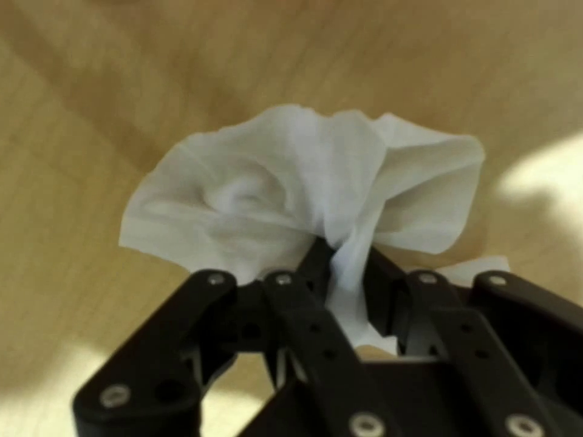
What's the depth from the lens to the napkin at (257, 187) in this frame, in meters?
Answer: 0.150
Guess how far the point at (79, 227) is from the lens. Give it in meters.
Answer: 0.165
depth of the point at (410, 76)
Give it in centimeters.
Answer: 13.8
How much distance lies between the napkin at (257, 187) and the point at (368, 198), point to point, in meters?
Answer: 0.037
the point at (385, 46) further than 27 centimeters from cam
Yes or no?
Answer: No
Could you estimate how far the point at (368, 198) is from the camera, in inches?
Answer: 5.8
